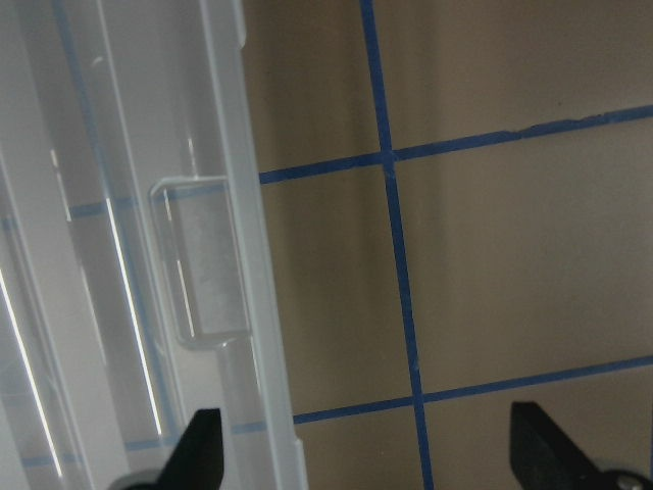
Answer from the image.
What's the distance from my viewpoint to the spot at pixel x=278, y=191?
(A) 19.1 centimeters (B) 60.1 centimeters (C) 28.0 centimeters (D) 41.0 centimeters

D

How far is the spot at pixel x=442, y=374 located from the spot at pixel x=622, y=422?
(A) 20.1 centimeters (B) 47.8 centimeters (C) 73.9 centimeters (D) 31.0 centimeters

A

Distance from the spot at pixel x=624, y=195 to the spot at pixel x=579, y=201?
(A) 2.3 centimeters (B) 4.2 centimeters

B

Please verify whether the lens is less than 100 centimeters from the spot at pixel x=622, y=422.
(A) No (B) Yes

B

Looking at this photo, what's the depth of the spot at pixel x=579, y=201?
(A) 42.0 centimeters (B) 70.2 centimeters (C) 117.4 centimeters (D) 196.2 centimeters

A

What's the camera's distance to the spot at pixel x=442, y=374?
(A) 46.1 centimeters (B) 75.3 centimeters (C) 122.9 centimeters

A

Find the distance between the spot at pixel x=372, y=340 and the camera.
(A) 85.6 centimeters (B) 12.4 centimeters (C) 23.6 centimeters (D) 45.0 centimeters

D

